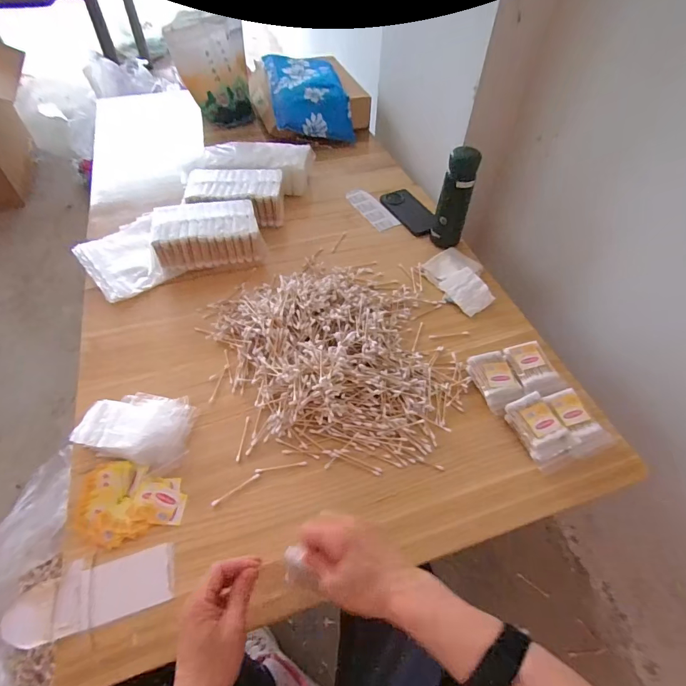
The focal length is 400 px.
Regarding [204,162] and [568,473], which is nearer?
[568,473]

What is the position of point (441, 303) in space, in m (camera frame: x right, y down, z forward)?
(0.177, -0.071, 0.713)

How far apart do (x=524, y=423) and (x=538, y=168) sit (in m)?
0.507

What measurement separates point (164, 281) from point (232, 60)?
26.91 inches

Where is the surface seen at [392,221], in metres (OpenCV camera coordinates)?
(0.105, -0.258, 0.842)

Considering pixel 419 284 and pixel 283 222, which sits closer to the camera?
pixel 419 284

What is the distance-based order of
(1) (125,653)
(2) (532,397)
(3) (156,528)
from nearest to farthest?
(1) (125,653)
(3) (156,528)
(2) (532,397)

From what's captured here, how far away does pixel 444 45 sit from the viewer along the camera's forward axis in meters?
0.950

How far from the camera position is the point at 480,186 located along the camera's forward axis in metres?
0.859

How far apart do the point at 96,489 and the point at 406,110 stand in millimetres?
1116

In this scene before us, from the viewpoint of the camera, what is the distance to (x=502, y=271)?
879 mm

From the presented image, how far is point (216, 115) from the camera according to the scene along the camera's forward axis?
3.555 ft

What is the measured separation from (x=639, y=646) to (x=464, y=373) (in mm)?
614

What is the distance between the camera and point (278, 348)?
60.8cm

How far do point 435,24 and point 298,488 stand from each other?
1073 millimetres

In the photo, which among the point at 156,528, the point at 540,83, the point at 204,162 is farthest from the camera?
the point at 204,162

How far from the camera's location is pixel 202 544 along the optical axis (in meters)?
0.493

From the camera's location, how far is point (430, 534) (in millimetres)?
494

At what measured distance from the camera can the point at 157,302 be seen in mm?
760

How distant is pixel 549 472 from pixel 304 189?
755mm

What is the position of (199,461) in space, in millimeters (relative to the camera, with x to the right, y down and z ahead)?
(-200, 165, 550)

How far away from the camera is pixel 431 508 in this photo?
0.510 metres
